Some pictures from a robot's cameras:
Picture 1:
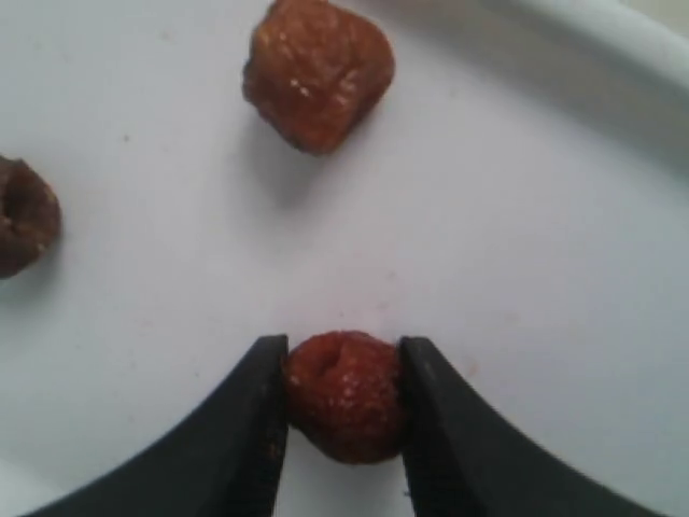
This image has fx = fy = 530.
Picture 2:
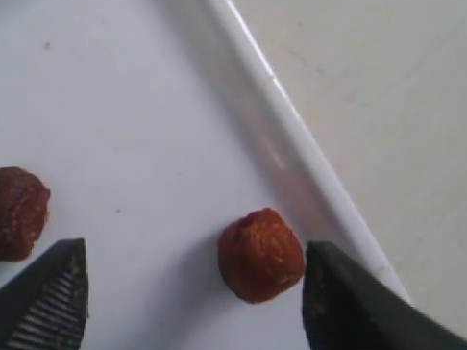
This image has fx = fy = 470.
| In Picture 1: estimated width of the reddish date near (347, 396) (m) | 0.022 |
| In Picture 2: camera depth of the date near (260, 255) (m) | 0.129 |
